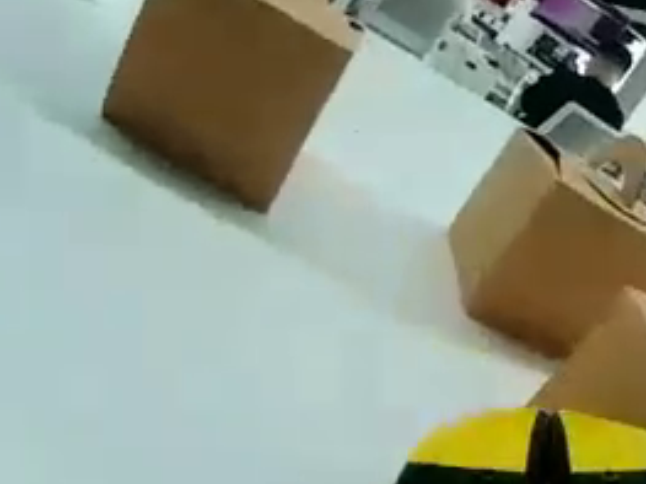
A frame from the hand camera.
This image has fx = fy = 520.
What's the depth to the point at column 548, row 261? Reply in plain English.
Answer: Looking through the camera, the point at column 548, row 261 is about 22.7 centimeters away.
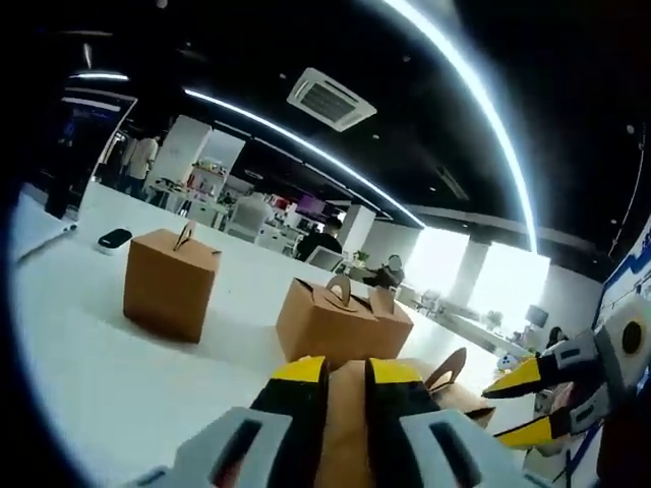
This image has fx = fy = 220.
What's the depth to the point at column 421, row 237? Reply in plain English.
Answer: Looking through the camera, the point at column 421, row 237 is about 540.5 centimeters away.
